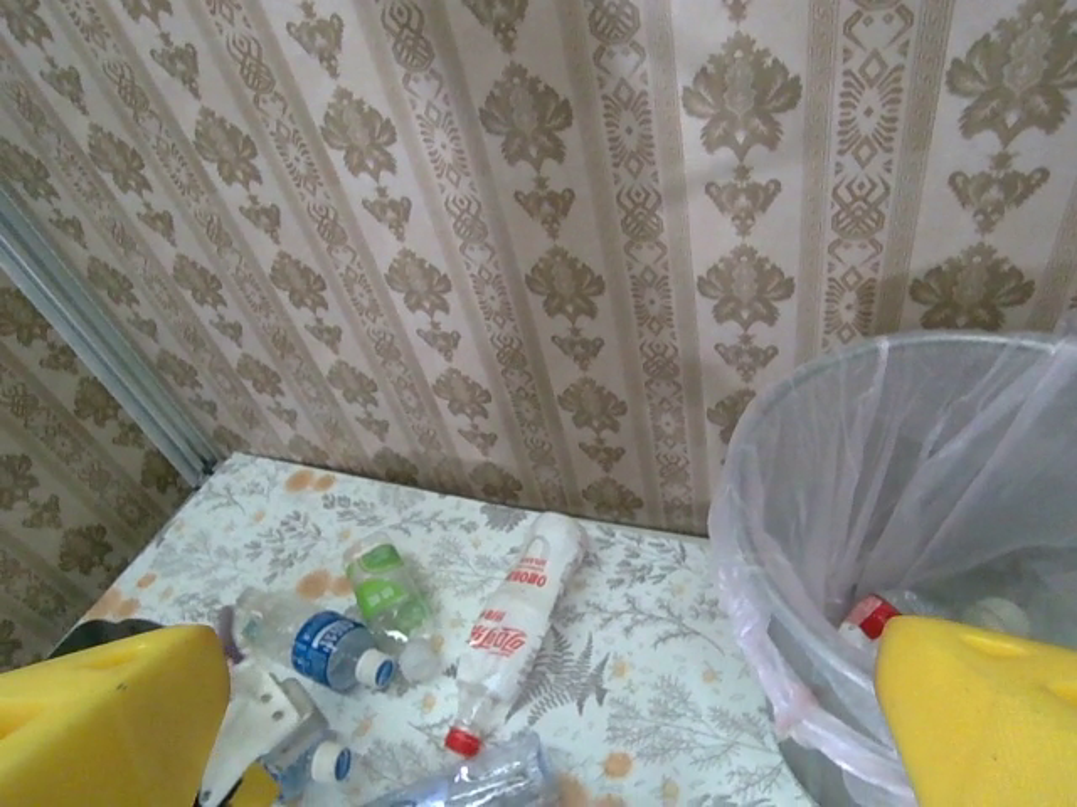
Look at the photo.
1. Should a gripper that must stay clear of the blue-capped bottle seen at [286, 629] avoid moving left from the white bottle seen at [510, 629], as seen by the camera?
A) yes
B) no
A
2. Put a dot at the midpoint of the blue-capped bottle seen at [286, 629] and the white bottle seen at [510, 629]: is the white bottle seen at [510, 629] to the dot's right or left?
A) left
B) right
B
